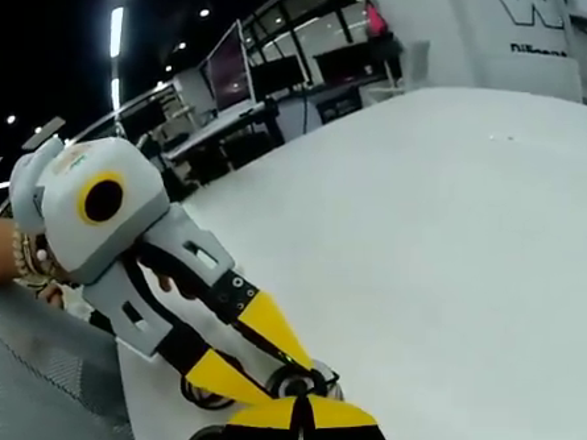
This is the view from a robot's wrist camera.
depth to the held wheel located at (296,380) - 0.128 m.
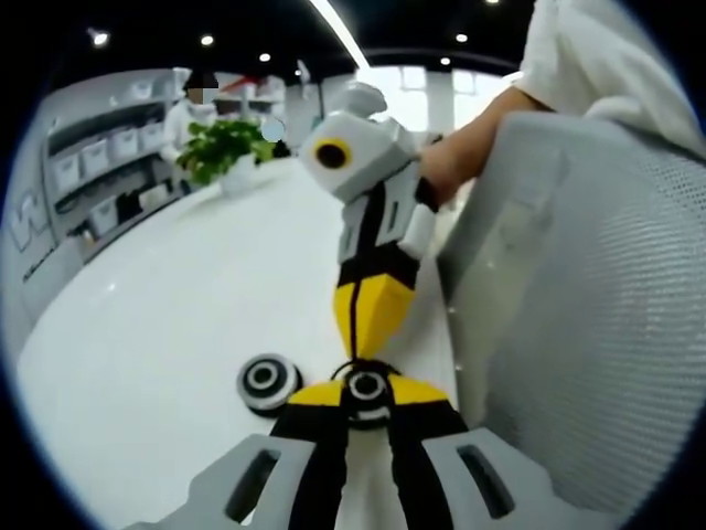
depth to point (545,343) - 0.113 m.
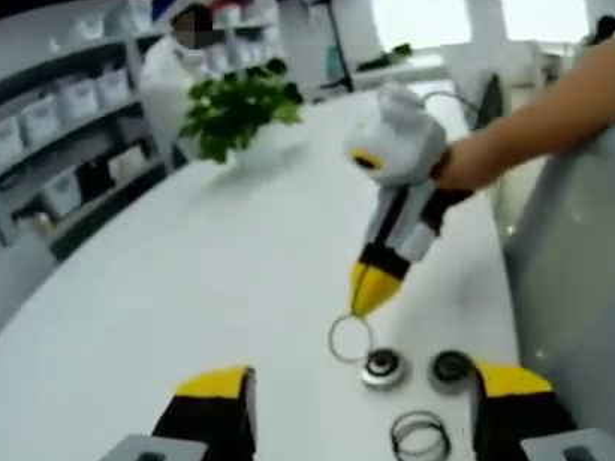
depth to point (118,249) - 0.759 m.
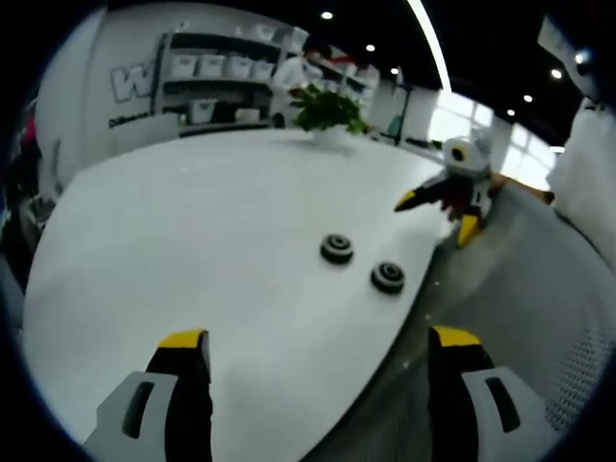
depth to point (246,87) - 2.162 m.
